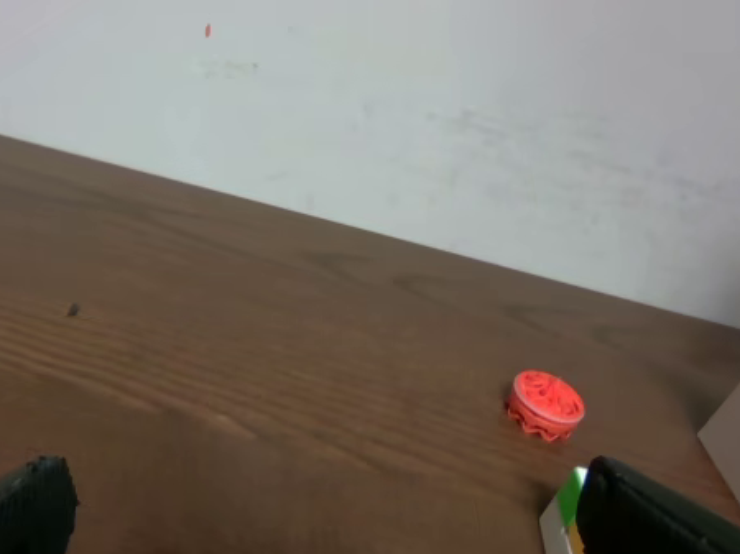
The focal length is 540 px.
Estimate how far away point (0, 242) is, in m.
0.44
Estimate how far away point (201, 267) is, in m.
0.47
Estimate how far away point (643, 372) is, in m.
0.49
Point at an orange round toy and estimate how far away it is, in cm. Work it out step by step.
Location: (546, 405)
Edge pixels: (511, 393), (580, 419)
Size in the image = sqrt((580 - 511)**2 + (419 - 393)**2) = 74 px
True size ~ 4.9 cm
Depth = focal length * true size / size in the image = 540 * 4.9 / 74 = 35.8 cm
